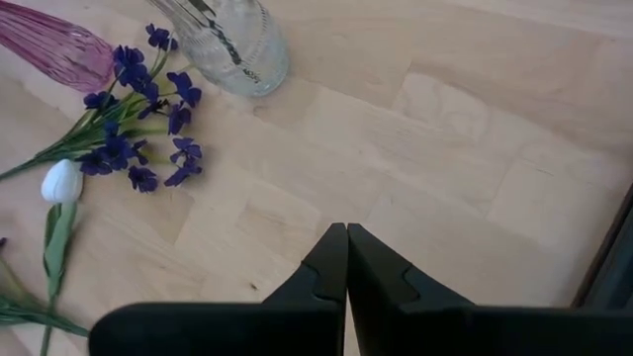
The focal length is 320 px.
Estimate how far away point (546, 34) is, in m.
0.220
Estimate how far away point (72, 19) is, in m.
0.425
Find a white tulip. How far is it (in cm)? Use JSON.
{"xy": [62, 184], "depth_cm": 33.6}
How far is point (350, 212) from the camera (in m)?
0.245
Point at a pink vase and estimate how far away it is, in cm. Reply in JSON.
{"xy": [55, 44], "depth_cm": 34.3}
